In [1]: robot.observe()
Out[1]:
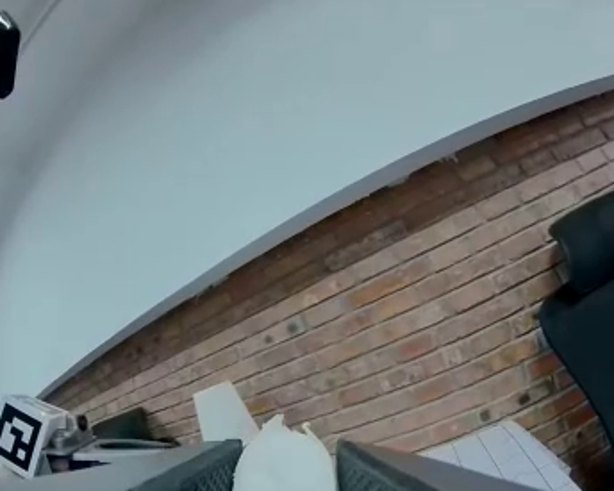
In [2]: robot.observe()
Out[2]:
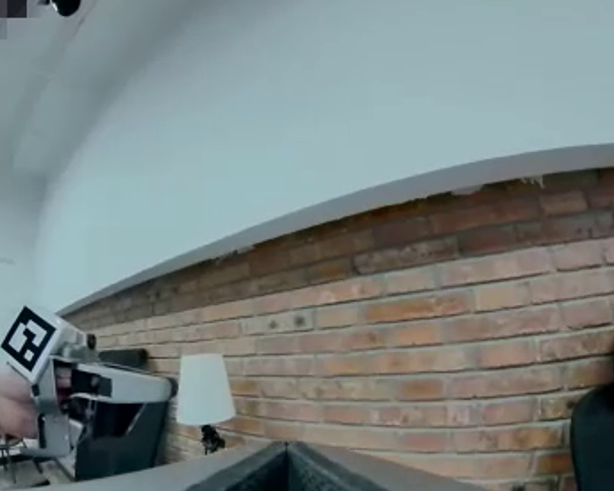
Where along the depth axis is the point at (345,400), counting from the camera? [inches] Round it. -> 22 inches
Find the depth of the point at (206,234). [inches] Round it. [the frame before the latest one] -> 29 inches
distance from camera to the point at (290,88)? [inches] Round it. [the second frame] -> 28 inches
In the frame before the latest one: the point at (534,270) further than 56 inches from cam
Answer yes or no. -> no
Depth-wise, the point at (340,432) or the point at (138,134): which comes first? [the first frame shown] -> the point at (340,432)
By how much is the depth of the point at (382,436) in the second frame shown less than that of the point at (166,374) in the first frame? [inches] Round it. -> 13 inches
